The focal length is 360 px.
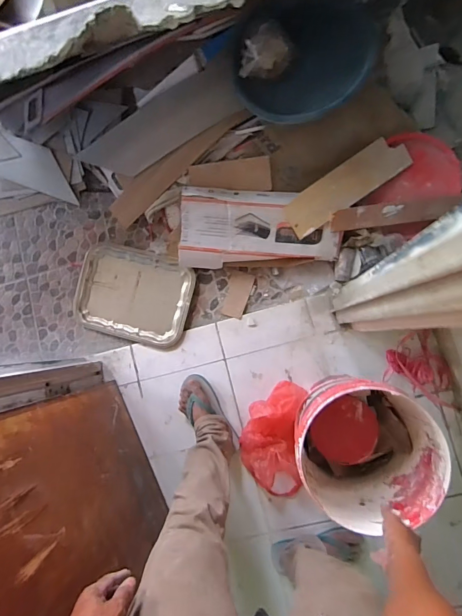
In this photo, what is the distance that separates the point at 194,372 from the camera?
1189 mm

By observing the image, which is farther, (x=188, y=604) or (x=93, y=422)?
(x=93, y=422)

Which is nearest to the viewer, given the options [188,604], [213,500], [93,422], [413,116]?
[188,604]

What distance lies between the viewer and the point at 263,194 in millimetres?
1123

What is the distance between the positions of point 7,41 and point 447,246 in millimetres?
1048

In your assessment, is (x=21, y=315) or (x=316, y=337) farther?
(x=21, y=315)

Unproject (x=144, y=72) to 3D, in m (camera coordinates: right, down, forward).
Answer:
(-0.275, -0.753, 1.143)

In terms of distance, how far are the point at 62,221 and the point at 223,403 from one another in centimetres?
88.1

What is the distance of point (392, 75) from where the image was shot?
41.97 inches

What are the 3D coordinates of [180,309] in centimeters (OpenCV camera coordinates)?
(-17.0, 0.4, 120.3)

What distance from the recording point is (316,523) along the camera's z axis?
110.5 centimetres

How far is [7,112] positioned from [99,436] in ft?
3.967

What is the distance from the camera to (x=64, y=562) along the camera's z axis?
68.6 centimetres

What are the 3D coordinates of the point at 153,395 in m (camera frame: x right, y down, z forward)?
(-0.263, 0.296, 1.209)

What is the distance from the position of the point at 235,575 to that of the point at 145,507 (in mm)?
376

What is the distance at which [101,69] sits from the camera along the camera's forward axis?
3.682 feet

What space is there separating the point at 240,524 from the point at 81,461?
1.863ft

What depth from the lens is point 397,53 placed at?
103.2 cm

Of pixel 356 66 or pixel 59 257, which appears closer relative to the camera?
pixel 356 66

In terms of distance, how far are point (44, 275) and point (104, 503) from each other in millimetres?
833

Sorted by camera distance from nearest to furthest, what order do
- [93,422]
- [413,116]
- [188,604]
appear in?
[188,604] → [93,422] → [413,116]

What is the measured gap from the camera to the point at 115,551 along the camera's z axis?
81.6 centimetres

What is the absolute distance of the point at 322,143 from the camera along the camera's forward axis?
3.466 ft
